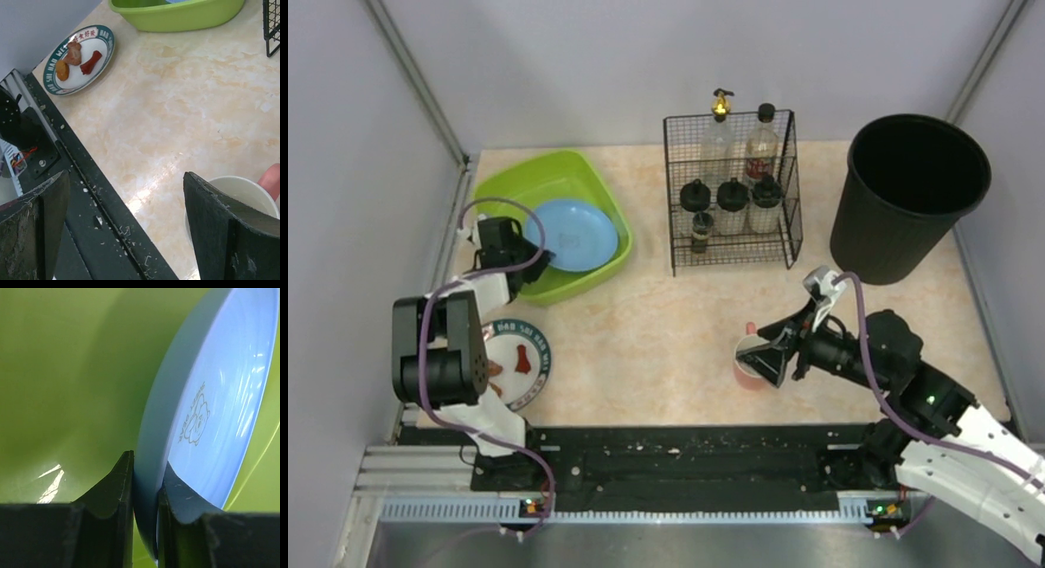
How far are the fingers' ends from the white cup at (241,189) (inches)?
About 5.5 inches.
